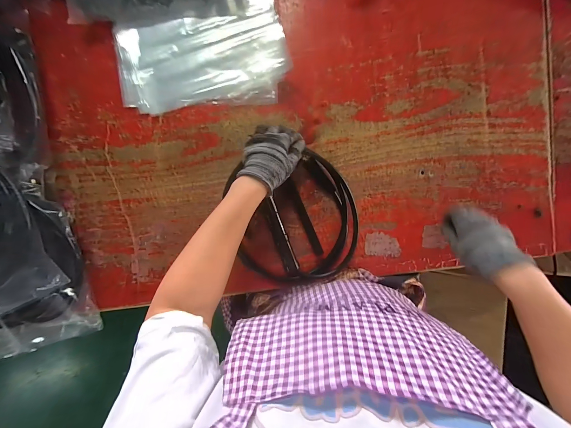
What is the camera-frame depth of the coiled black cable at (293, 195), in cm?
43.5
